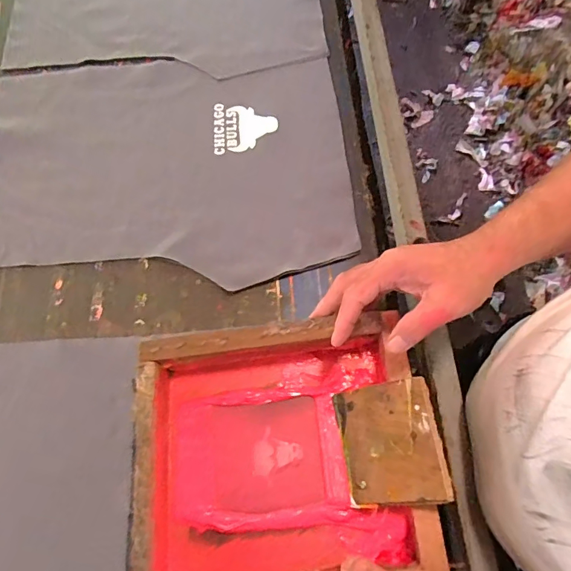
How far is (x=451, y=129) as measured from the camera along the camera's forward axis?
1.595m

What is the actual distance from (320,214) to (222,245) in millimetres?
127

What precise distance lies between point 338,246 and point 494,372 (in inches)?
8.54

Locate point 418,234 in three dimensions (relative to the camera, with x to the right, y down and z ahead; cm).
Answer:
(16.4, -6.3, 52.6)

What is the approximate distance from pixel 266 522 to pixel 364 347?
187mm

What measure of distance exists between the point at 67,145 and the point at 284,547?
0.530 metres

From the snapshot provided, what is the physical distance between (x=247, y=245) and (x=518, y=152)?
55.35 inches

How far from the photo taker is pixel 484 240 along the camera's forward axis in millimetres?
357

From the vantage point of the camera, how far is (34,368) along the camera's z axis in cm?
48.6

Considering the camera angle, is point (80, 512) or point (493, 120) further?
point (493, 120)

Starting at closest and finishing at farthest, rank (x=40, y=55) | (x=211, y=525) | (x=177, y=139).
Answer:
(x=211, y=525)
(x=177, y=139)
(x=40, y=55)

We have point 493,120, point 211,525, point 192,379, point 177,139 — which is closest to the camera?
point 211,525

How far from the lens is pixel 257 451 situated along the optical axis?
1.432 feet

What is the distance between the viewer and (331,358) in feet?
1.447

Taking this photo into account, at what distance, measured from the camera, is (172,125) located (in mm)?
578

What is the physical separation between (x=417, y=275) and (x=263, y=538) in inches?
10.87

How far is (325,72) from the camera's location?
0.594 metres

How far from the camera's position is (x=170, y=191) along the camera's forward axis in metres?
0.545

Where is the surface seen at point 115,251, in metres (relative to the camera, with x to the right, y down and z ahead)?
(-0.201, -0.041, 0.520)

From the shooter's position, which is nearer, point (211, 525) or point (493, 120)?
point (211, 525)

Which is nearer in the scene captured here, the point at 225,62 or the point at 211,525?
the point at 211,525

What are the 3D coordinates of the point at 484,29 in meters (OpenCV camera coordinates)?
(0.800, -1.027, 1.684)

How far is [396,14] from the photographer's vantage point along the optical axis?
1.754 m
